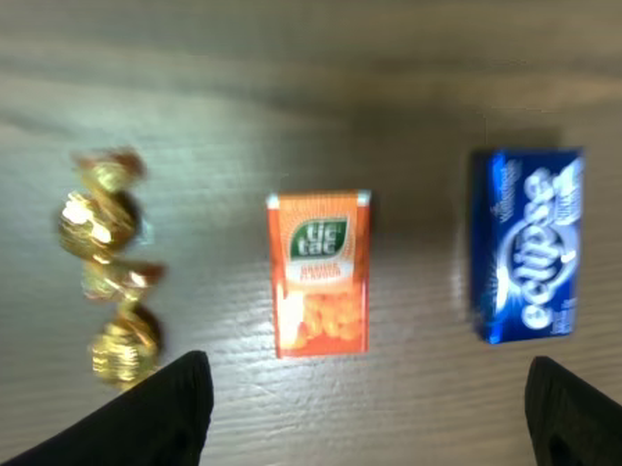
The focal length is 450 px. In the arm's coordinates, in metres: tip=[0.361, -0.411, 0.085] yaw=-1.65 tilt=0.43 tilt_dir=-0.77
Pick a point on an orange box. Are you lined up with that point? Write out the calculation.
Orange box: pixel (318, 275)
Spot straight below the gripper: (318, 287)
Gap right in the image ≈ 0.001 m
Gap up in the image ≈ 0.005 m
Image right, in the arm's axes = (cos(yaw), sin(yaw)) = (cos(-1.65), sin(-1.65)) = (-0.079, -0.997)
Image up, in the arm's axes = (-sin(yaw), cos(yaw)) = (0.997, -0.079)
Move = gap right * image right + gap up * image up = 0.001 * (-0.079, -0.997) + 0.005 * (0.997, -0.079) = (0.005, -0.001) m
Target = tip + move = (0.361, -0.411) + (0.005, -0.001) = (0.366, -0.412) m
Length of the move = sqrt(0.005^2 + (-0.001)^2) = 0.005 m
Lined up (within 0.02 m)? 0.005 < 0.02, so yes
